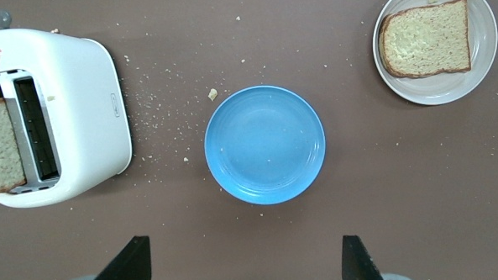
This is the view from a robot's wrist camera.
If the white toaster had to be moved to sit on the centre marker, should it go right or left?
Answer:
right
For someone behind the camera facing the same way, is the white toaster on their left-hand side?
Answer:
yes
